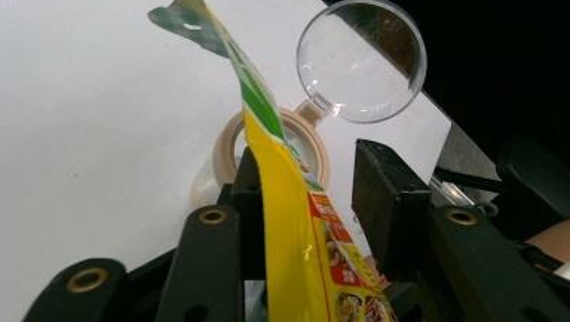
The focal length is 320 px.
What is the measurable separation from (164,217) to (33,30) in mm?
191

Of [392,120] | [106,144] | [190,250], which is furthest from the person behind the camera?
[392,120]

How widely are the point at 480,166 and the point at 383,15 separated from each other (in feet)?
5.236

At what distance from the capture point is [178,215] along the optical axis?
0.858 ft

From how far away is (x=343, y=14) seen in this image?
18.4 centimetres

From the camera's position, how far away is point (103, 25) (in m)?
0.294

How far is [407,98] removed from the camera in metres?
0.198

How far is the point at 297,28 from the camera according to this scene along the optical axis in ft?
1.329

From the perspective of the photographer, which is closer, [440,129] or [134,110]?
[134,110]

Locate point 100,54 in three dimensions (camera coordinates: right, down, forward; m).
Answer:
(-0.164, -0.095, 0.283)

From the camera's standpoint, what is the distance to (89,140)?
25.3 cm

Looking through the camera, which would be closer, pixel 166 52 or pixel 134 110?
pixel 134 110

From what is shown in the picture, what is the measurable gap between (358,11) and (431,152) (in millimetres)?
295

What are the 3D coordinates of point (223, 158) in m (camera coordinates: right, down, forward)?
(-0.037, -0.002, 0.196)

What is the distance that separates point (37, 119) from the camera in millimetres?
243

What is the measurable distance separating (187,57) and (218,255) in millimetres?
299

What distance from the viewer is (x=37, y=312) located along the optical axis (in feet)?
0.165

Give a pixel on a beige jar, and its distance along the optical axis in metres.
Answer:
(224, 143), 0.200 metres
